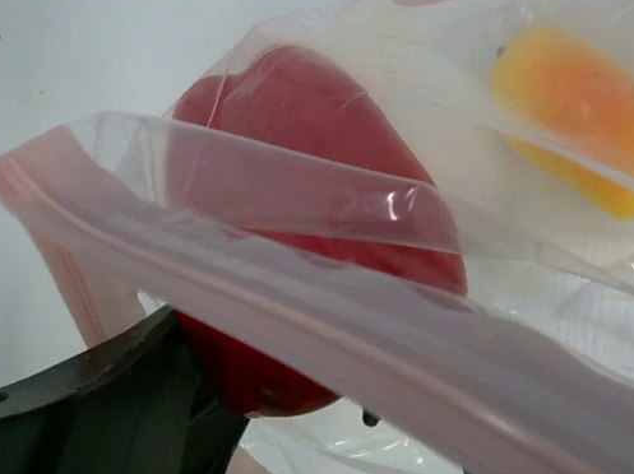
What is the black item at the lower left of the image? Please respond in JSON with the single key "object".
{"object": "gripper"}
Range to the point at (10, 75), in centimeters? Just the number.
42.3
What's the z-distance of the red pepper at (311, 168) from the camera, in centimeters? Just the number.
12.3
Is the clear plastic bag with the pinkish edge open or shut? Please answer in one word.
Open
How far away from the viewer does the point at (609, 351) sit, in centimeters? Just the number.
29.5
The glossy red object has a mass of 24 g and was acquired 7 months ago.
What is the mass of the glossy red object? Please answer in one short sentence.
The glossy red object has a mass of 24 g.
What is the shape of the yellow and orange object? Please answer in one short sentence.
The object has an elongated, rounded shape.
